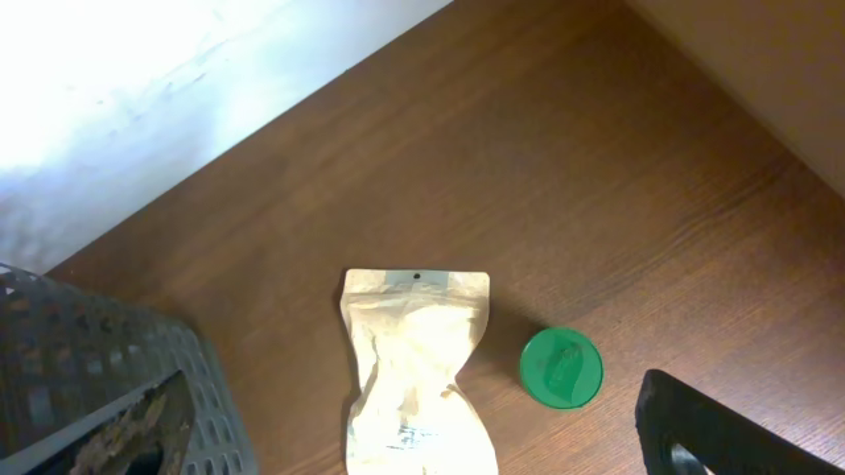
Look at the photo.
If the arm swaps the places of the beige paper pouch at pixel (415, 310) and the green-lidded jar at pixel (561, 368), which way does the beige paper pouch at pixel (415, 310) travel in the image, right or left?
right
Suppose the beige paper pouch at pixel (415, 310) is dragged straight away from the green-lidded jar at pixel (561, 368). Which way does it move in the camera's view, right or left?
left
